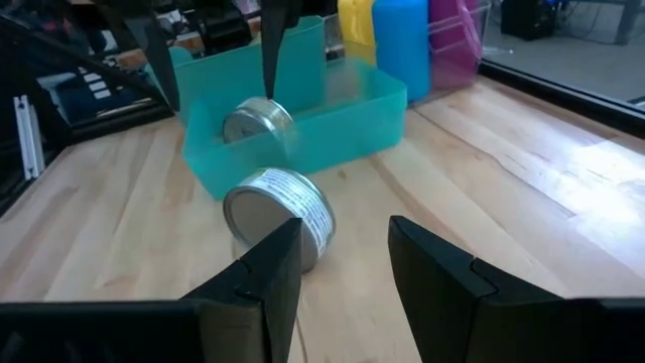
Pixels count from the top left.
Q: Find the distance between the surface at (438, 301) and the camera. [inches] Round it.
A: Roughly 3 in from the viewpoint.
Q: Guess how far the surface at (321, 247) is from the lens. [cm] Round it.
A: The depth is 23 cm.
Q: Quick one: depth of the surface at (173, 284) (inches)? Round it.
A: Maybe 11 in.
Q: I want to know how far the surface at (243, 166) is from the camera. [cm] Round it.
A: Depth: 35 cm.
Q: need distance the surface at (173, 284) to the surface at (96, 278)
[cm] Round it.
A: Somewhere around 9 cm.
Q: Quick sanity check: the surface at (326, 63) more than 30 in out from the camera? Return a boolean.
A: False
